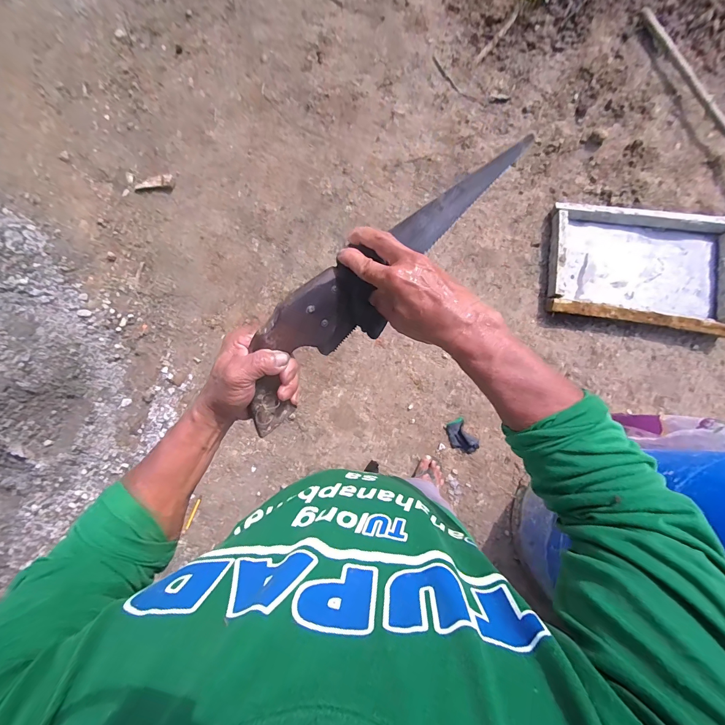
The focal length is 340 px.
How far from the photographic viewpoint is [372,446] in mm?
1347

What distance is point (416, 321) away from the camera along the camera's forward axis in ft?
1.041

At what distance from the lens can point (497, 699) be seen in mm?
158

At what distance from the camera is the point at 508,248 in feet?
5.131

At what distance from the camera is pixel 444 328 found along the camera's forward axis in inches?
12.06

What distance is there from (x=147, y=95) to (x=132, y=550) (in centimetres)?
231.6

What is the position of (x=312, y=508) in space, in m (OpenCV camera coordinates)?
(-0.048, 0.141, 0.333)

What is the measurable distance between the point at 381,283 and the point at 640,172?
78.21 inches

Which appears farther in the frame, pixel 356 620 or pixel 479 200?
pixel 479 200

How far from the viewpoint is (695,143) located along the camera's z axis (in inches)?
66.02

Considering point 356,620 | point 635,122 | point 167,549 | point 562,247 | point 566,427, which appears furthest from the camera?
point 635,122

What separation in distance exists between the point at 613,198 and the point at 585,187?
0.133 m

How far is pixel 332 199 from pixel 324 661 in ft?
5.487

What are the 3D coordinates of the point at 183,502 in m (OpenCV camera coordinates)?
(-0.187, 0.145, 0.358)

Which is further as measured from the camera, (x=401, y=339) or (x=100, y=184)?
(x=100, y=184)

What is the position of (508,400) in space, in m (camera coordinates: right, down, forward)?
(0.125, 0.033, 0.294)

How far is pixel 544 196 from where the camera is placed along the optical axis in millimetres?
1626

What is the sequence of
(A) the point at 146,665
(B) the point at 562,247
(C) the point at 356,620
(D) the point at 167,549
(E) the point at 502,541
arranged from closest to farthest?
(A) the point at 146,665 → (C) the point at 356,620 → (D) the point at 167,549 → (E) the point at 502,541 → (B) the point at 562,247

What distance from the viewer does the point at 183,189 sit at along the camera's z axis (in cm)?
160.3

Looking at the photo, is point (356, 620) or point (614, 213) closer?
point (356, 620)

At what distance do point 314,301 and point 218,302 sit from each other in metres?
1.339

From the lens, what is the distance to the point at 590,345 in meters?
1.446

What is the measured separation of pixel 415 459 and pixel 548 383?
1111 mm
